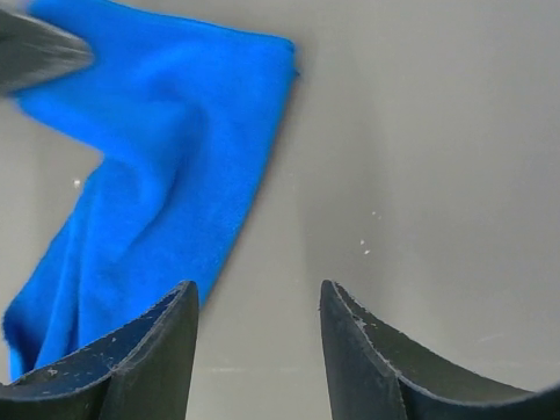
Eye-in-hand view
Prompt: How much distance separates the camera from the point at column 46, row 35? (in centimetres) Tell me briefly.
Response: The estimated depth of the point at column 46, row 35 from the camera is 21.4 centimetres.

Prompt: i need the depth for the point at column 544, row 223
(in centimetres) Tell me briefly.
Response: The distance from the camera to the point at column 544, row 223 is 19.6 centimetres.

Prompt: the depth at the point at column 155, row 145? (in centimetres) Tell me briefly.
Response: The point at column 155, row 145 has a depth from the camera of 22.8 centimetres.

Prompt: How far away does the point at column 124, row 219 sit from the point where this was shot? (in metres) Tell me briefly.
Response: The point at column 124, row 219 is at a depth of 0.252 metres.

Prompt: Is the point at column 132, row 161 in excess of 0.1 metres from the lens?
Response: Yes.

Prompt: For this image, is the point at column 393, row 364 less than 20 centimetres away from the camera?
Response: Yes.

